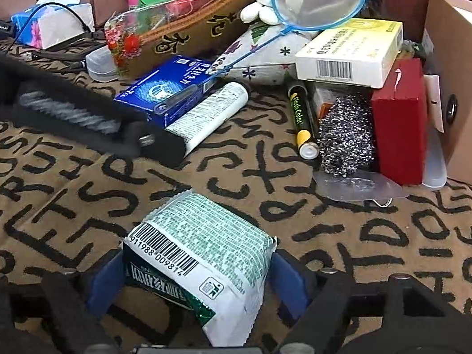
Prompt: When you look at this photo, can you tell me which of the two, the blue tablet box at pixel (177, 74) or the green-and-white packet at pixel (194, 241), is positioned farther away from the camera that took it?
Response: the blue tablet box

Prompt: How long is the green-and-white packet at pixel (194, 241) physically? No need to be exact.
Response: 2 inches

